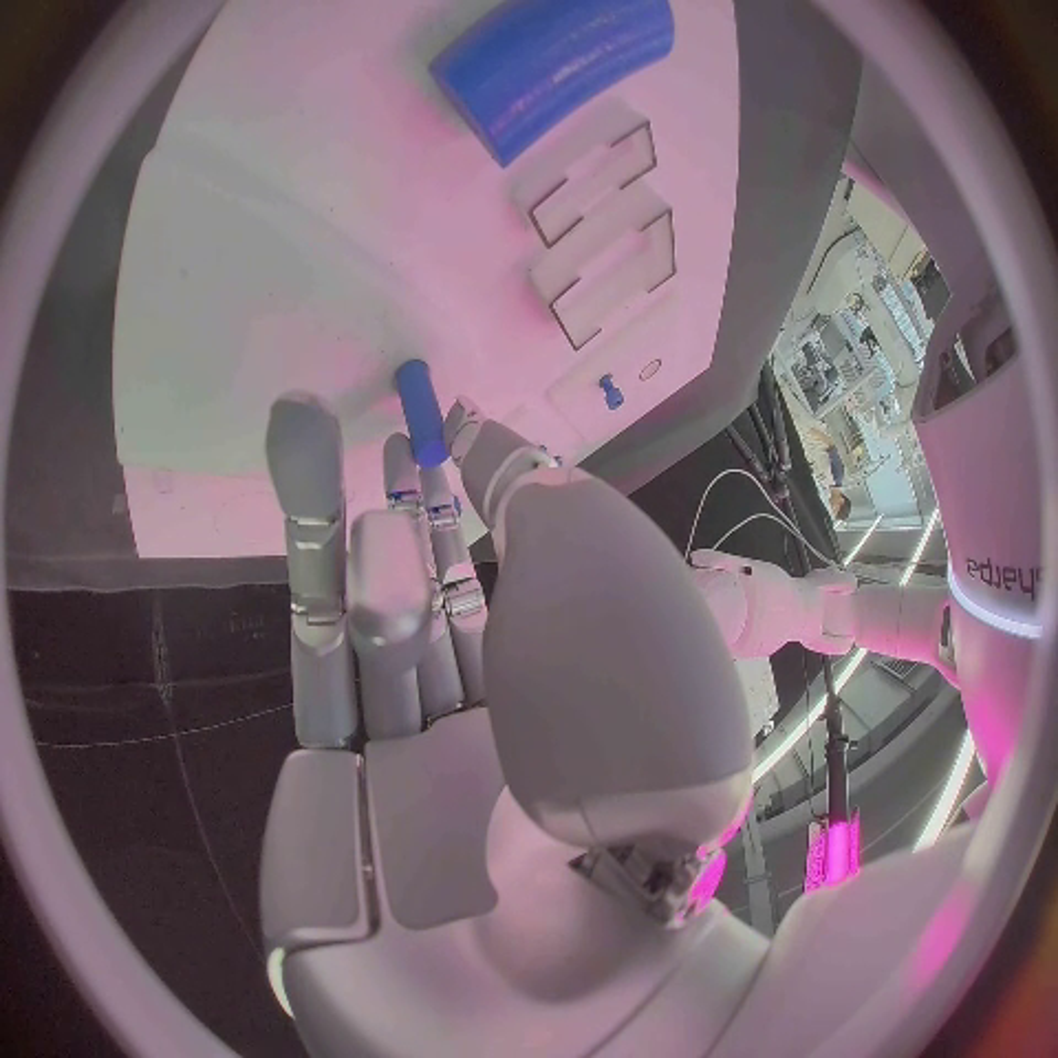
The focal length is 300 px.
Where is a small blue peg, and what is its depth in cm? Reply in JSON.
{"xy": [422, 411], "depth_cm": 11.8}
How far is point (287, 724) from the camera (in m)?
0.497
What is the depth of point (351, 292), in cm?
8.8
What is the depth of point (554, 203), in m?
0.085
